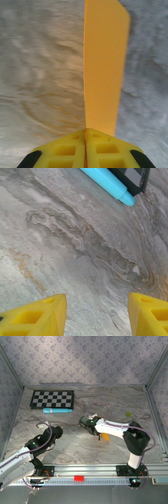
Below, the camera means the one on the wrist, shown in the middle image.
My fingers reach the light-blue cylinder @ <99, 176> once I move 7 mm to the right, 66 mm up and 242 mm forward.
